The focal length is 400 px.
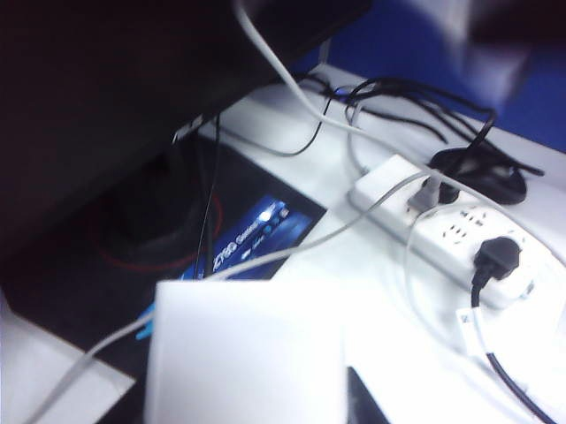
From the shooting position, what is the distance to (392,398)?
309 millimetres

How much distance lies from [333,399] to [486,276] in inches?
12.43

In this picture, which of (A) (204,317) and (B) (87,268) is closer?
(A) (204,317)

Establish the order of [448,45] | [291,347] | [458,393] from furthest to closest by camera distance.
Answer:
[448,45] > [458,393] > [291,347]

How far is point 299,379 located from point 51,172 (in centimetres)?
19.5

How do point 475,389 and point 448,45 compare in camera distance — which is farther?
point 448,45

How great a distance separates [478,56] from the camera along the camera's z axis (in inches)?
22.45

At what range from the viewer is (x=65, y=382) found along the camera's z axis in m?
0.292

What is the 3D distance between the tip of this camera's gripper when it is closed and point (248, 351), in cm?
1.4

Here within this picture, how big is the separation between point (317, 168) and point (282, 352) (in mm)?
414

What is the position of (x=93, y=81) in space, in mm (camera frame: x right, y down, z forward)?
(-104, -69, 213)

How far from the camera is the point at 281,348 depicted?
0.276ft

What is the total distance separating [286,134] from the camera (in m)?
0.530

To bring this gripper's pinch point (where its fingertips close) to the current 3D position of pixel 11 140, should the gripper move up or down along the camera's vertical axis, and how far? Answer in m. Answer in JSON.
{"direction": "up", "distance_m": 0.072}

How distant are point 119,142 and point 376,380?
255mm

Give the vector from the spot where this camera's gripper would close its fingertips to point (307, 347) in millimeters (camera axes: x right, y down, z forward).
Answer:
(13, -9, -10)

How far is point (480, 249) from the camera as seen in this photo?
36.4cm

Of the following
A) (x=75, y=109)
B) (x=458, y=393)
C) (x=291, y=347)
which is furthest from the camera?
(x=458, y=393)

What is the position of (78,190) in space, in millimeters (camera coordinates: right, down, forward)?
(-124, -13, 236)

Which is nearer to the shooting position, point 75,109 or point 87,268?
point 75,109

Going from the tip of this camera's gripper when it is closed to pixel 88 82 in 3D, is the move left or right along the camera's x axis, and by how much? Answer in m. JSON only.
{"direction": "left", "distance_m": 0.096}

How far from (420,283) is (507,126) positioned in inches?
13.71

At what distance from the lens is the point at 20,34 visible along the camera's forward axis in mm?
171

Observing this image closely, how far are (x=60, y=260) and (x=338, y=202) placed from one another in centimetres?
27.7

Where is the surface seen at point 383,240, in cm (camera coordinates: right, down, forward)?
(9.7, 2.9, 41.8)

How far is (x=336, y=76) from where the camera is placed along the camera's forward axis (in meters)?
0.705

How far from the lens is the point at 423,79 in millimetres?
635
